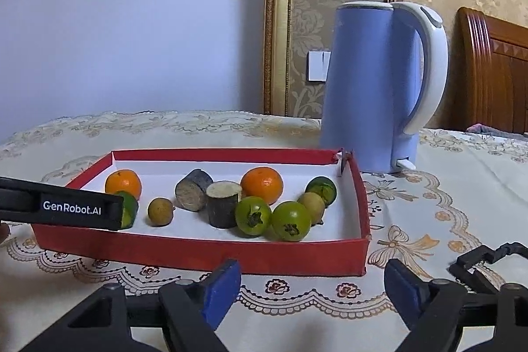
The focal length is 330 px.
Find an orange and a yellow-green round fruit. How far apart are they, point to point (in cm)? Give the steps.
Orange: at (261, 181), depth ≈ 33.1 cm
Yellow-green round fruit: at (310, 200), depth ≈ 30.5 cm
Gap across the image ≈ 5.2 cm
Depth gap = 33.1 − 30.5 = 2.6 cm
Total distance = √(gap across the image² + depth gap²) = √(5.2² + 2.6²) = 5.8 cm
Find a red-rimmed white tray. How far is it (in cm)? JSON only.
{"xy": [335, 247], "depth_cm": 23.4}
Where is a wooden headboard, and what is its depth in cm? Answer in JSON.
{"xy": [523, 80], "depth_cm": 96.9}
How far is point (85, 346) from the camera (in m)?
0.052
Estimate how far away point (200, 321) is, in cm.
7.1
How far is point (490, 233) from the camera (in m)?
0.307
